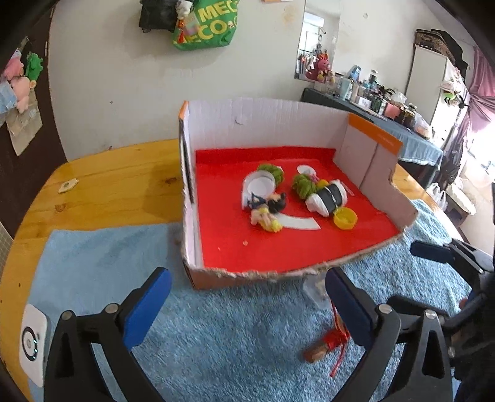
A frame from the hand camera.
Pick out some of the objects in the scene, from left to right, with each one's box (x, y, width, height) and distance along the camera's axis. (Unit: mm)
1. cardboard box: [179, 98, 239, 191]; 260 mm
2. green yarn ball: [257, 164, 27, 22]; 251 mm
3. white paper strip: [275, 213, 46, 17]; 217 mm
4. green yarn ball: [292, 174, 25, 26]; 237 mm
5. clear plastic container: [303, 272, 28, 37]; 165 mm
6. black and white roll: [306, 180, 41, 37]; 224 mm
7. red string ornament: [323, 302, 27, 76]; 119 mm
8. yellow plastic lid: [334, 207, 24, 23]; 221 mm

